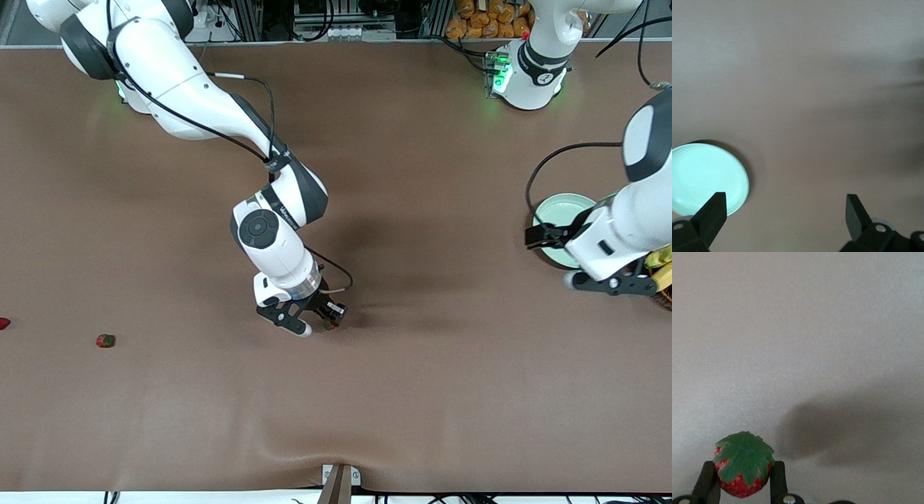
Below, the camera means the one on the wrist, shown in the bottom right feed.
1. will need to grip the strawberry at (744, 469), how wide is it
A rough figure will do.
1 in
